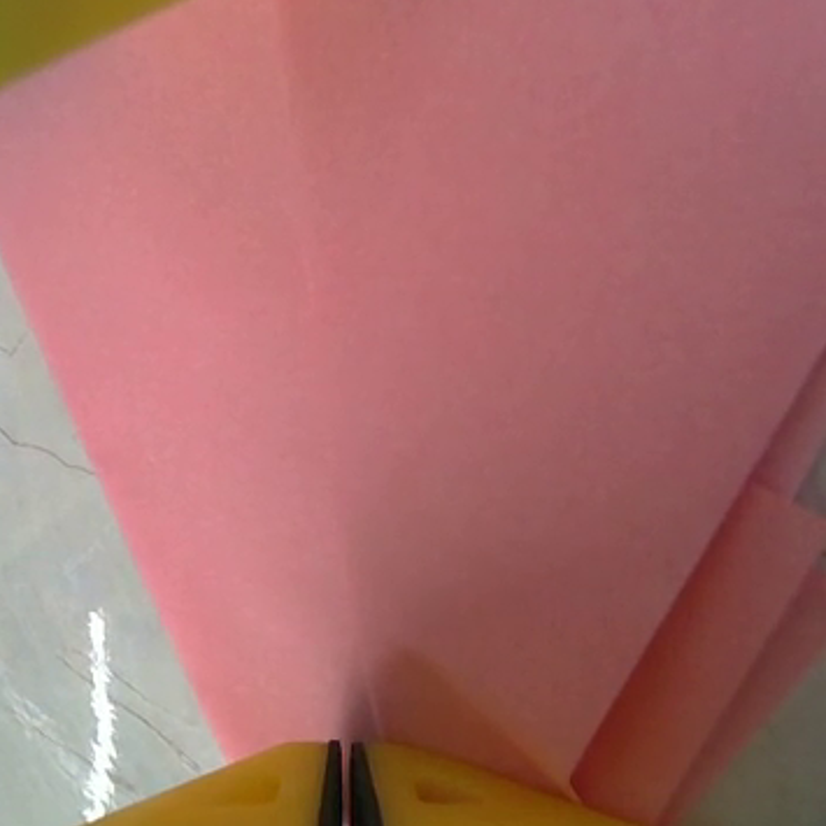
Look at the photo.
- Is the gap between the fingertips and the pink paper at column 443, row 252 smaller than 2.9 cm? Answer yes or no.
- no
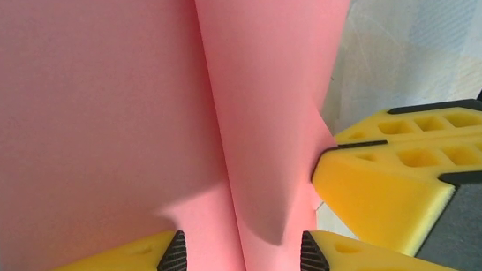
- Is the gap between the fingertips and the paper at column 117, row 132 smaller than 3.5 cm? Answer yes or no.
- no
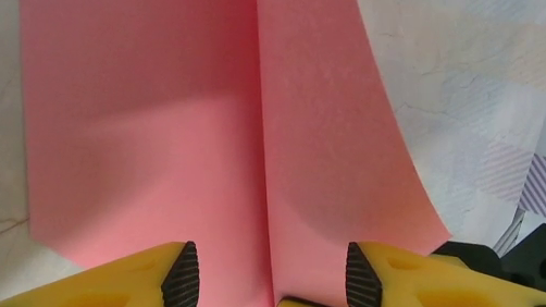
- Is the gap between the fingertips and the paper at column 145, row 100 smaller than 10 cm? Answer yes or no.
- yes
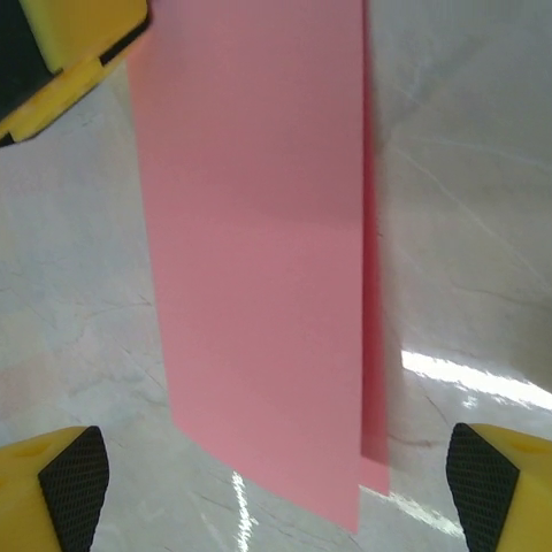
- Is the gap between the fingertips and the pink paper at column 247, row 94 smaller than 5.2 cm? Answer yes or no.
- no
